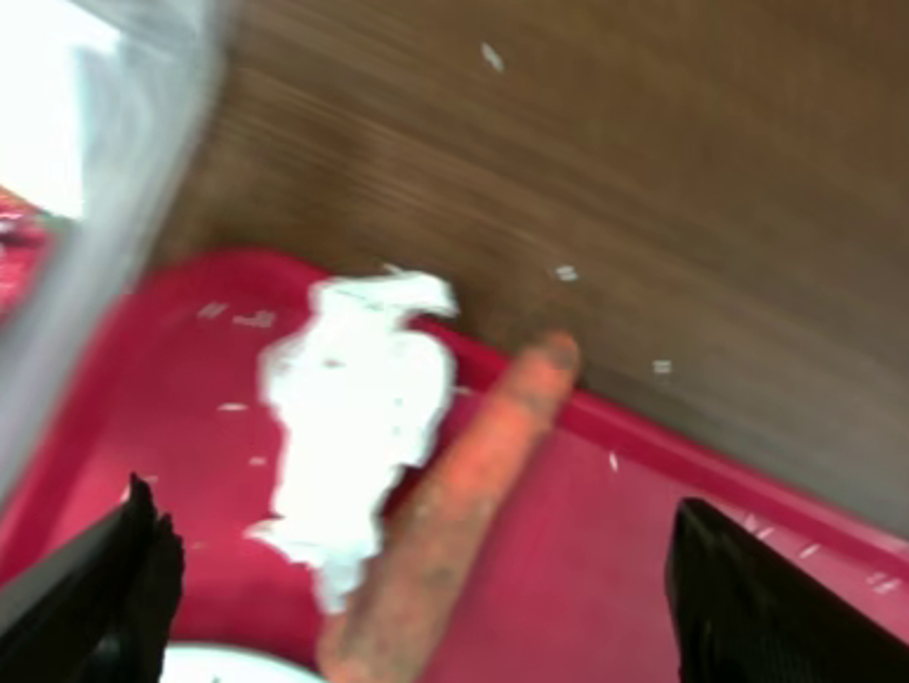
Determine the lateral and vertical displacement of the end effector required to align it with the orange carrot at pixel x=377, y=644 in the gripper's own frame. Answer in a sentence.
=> You'd go 13 millimeters to the left and 127 millimeters down.
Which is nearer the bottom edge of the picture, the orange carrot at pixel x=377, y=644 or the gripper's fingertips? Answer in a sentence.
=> The orange carrot at pixel x=377, y=644 is closer to the bottom edge than the gripper's fingertips.
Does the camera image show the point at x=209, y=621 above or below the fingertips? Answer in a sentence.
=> In the camera image, the point at x=209, y=621 is below the fingertips.
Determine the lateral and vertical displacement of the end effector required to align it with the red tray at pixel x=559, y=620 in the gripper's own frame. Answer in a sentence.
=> You'd go 49 millimeters to the right and 160 millimeters down.
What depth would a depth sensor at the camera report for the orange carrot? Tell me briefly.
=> Estimated at 226 millimeters.
